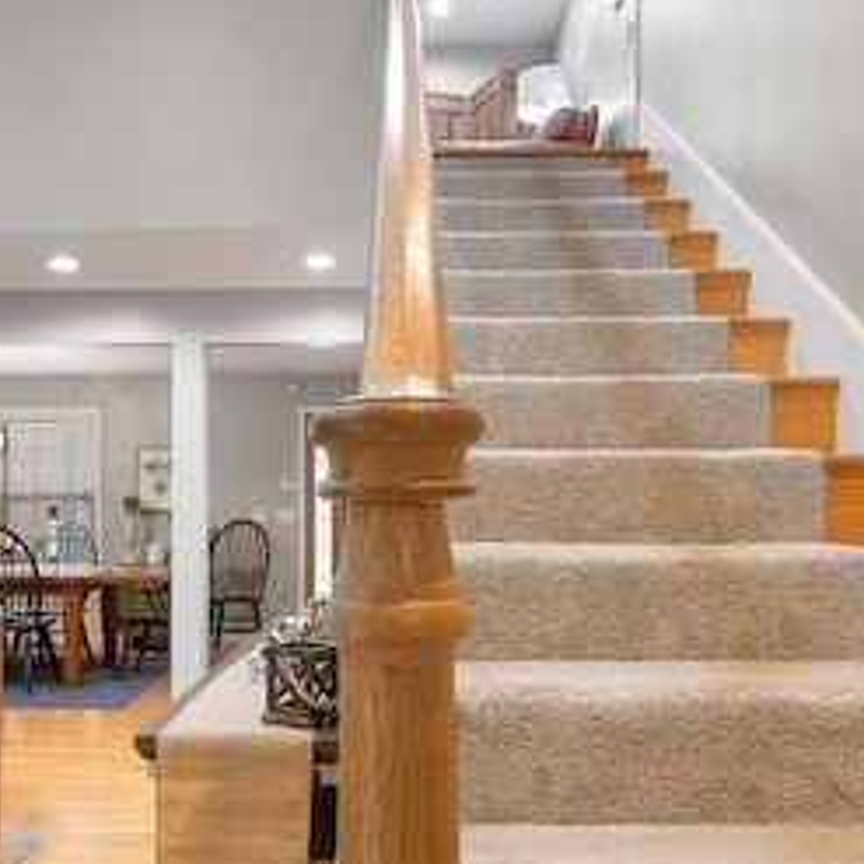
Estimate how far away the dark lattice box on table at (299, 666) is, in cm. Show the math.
Edges: (313, 602), (324, 732)
Actual size ≈ 25.2 cm
Size in pixels = √((324 − 313)² + (732 − 602)²) = 130 px
Focal length ≈ 1070 px
Depth = focal length × actual size / size in pixels = 1070 × 25.2 / 130 = 207.4 cm
